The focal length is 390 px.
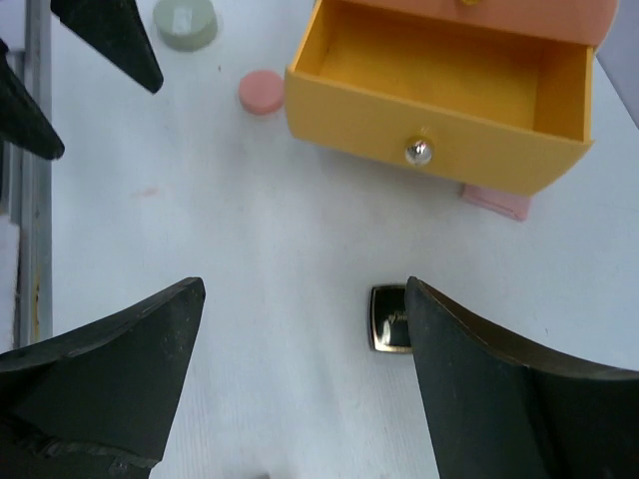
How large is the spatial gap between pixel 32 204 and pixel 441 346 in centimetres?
48.7

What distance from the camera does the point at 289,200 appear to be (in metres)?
0.435

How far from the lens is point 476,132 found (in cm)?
27.6

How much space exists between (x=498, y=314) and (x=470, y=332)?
342 mm

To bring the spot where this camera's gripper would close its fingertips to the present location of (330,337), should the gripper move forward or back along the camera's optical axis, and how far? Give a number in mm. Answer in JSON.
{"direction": "forward", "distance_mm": 238}

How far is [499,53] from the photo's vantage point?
374 millimetres

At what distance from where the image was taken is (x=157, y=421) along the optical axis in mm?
110

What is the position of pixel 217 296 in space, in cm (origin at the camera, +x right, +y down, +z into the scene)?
(-10.5, 5.3, 39.9)

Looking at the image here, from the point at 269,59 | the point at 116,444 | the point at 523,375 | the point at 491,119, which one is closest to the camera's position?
the point at 523,375

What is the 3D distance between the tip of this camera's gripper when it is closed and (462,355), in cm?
7.0

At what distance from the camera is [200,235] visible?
1.379 feet

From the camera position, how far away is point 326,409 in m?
0.366

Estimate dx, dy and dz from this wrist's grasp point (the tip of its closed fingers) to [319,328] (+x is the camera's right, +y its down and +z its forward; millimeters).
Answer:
(5, 66, 240)

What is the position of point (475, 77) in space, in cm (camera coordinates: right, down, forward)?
(14.7, -15.9, 36.6)

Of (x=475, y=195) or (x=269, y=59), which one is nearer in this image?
(x=475, y=195)

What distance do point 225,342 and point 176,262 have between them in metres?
0.100

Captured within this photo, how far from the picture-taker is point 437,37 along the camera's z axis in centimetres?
37.9

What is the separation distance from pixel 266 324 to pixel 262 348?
23mm

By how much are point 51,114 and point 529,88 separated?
21.06 inches

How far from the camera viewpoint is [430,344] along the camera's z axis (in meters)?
0.119

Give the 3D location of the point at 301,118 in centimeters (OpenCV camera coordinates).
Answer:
(-1.5, -10.4, 31.9)

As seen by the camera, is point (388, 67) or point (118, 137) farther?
point (118, 137)

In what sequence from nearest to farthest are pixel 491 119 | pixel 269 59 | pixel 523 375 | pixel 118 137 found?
pixel 523 375, pixel 491 119, pixel 118 137, pixel 269 59

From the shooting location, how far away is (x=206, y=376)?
37.3 cm

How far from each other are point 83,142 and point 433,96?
15.58 inches

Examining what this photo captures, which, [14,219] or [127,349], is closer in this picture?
[127,349]

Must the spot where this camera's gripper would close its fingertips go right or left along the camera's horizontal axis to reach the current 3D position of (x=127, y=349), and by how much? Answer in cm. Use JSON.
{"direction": "left", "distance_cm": 3.9}
